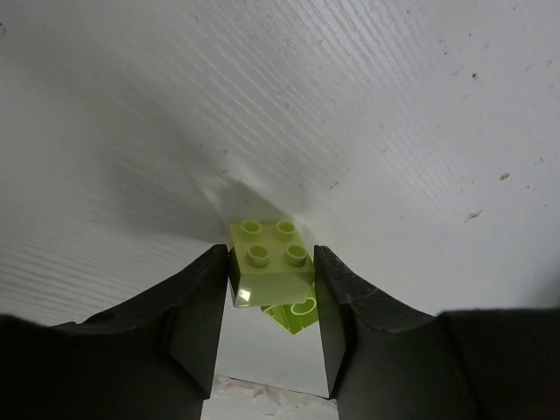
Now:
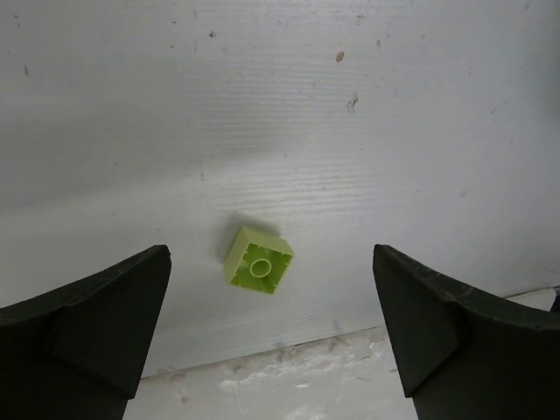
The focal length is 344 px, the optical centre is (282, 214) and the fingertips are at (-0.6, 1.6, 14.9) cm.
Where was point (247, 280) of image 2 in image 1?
[282, 314]
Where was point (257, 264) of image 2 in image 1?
[305, 302]
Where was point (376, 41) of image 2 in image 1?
[527, 185]
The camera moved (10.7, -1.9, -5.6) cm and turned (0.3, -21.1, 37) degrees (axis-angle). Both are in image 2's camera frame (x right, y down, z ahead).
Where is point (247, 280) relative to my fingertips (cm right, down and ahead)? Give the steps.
In image 1: (282, 314)
Lens distortion: small
Corrected for the turn = (282, 314) rotated by (-0.3, 21.1, -37) degrees = (476, 261)
Disparity in x = 476 − 247 = 229 px
Pixels from centre = 476 − 282 = 194 px
Depth = (focal length × move right − pixels from centre × move ahead) / disparity = (344 × 10.7 − 194 × (-5.6)) / 229 = (3680.8 − (-1086.4)) / 229 = 4767.2 / 229 = 20.8 cm
Right of the camera = (x − centre x) × depth / focal length = (247 − 282) × 20.8 / 344 = -2.1 cm
Down from the camera = (y − centre y) × depth / focal length = (280 − 214) × 20.8 / 344 = 4.0 cm
From the fingertips = (right, down, depth) − fingertips = (-2.1, 4.0, 20.8) − (-0.6, 1.6, 14.9) = (-1.5, 2.4, 5.9) cm
Is that point where the fingertips would close? no
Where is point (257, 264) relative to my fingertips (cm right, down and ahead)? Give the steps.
In image 1: (305, 302)
Lens distortion: small
Corrected for the turn = (305, 302) rotated by (-0.3, 21.1, -37) degrees = (491, 236)
Disparity in x = 491 − 257 = 234 px
Pixels from centre = 491 − 282 = 209 px
Depth = (focal length × move right − pixels from centre × move ahead) / disparity = (344 × 10.7 − 209 × (-5.6)) / 234 = (3680.8 − (-1170.4)) / 234 = 4851.2 / 234 = 20.7 cm
Right of the camera = (x − centre x) × depth / focal length = (257 − 282) × 20.7 / 344 = -1.5 cm
Down from the camera = (y − centre y) × depth / focal length = (264 − 214) × 20.7 / 344 = 3.0 cm
From the fingertips = (right, down, depth) − fingertips = (-1.5, 3.0, 20.7) − (-0.6, 1.6, 14.9) = (-0.9, 1.4, 5.8) cm
Is that point where the fingertips would close? no
